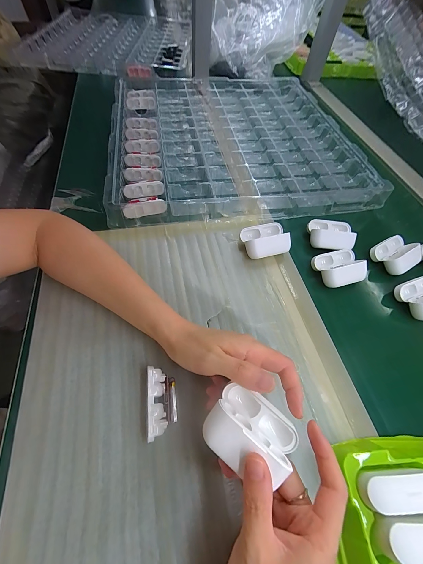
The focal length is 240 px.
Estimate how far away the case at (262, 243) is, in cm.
33.7
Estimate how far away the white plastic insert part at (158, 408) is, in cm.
22.4
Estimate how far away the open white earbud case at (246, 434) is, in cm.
17.2
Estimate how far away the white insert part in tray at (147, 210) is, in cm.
35.4
